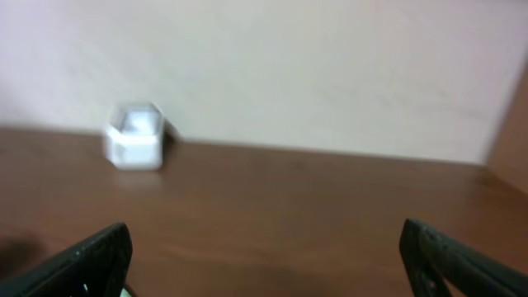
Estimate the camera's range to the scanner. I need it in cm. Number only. 46.7
